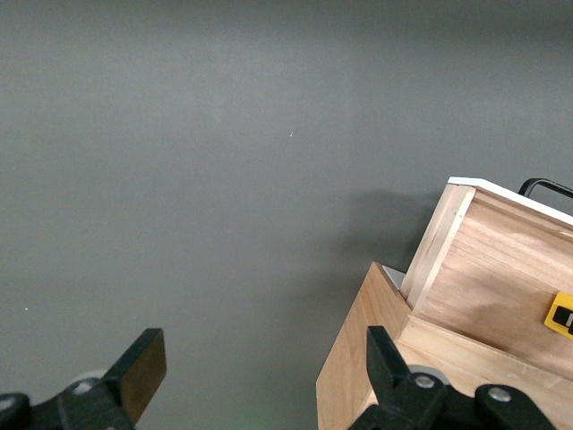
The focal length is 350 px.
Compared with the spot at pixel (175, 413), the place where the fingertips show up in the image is higher.
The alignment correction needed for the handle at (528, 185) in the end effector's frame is 302 millimetres to the right and 80 millimetres up.
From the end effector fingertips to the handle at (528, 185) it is 408 millimetres.
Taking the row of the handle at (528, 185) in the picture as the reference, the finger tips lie below it.
